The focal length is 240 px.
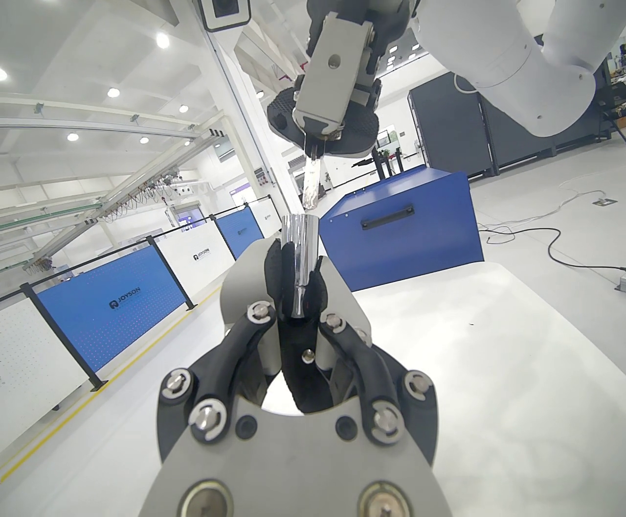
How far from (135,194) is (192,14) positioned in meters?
3.84

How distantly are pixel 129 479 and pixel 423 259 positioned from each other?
5.582ft

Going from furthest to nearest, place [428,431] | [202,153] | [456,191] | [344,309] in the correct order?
[202,153], [456,191], [344,309], [428,431]

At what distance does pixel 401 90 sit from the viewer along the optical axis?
5.53m

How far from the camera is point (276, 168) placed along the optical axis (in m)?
6.16

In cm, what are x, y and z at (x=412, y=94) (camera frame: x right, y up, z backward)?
(171.0, 254.3, -340.2)

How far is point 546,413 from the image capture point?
229 millimetres

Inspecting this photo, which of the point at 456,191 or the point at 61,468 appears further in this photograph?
the point at 61,468

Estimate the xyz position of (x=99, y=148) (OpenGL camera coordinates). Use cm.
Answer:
(-418.5, 239.0, -461.4)

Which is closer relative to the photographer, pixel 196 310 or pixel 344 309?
pixel 344 309

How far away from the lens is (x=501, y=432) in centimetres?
23.5

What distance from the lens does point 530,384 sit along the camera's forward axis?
265mm

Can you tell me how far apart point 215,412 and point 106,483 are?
182.4 centimetres

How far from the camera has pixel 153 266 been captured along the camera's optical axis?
3101mm

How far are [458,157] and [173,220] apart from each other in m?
6.13

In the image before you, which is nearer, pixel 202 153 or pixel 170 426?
pixel 170 426

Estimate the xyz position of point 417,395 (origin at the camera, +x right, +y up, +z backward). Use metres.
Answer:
(0.036, -0.040, -0.069)

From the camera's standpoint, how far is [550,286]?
114.8cm

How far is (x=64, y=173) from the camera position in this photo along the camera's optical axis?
4543mm

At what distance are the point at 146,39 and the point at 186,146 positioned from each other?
239.0 centimetres

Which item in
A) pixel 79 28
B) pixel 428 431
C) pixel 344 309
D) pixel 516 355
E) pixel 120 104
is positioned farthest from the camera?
pixel 120 104

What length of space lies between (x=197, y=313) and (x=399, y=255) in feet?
10.31

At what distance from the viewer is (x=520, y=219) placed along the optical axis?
75.77 inches
